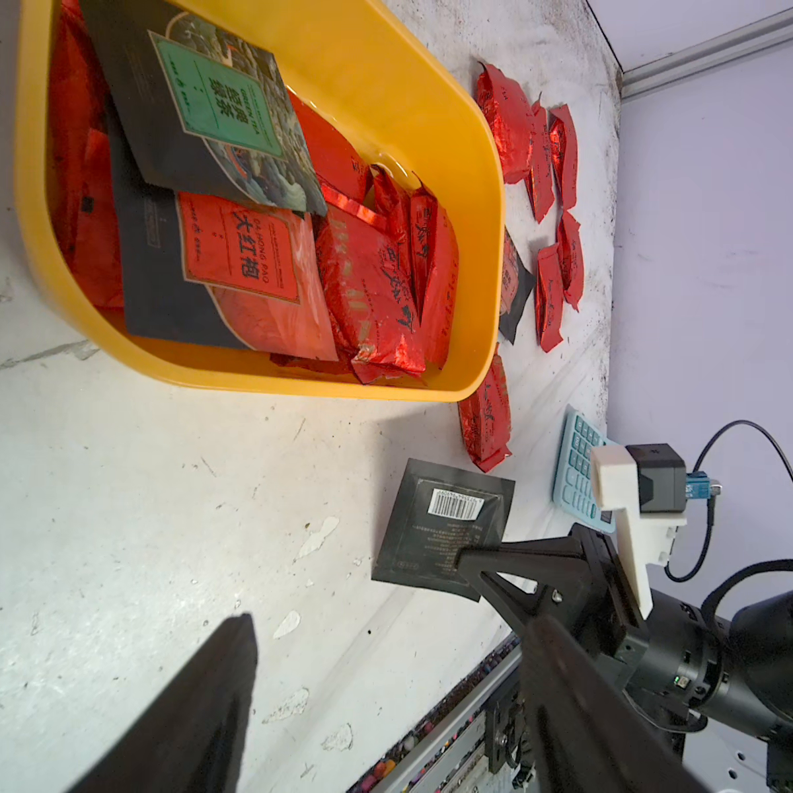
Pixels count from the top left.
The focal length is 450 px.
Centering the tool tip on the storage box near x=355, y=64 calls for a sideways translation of 2.0 cm left.
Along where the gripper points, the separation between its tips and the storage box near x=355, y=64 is 20.6 cm.
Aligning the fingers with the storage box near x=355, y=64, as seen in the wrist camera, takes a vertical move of 12.4 cm up.
